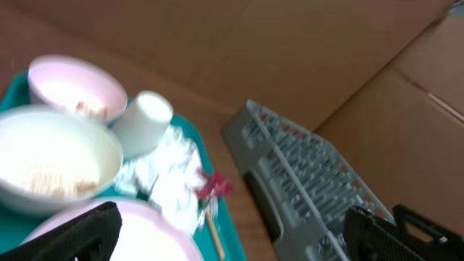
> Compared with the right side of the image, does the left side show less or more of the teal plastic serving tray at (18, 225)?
more
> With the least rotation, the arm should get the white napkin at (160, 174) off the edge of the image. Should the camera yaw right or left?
right
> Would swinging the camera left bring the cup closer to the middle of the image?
yes
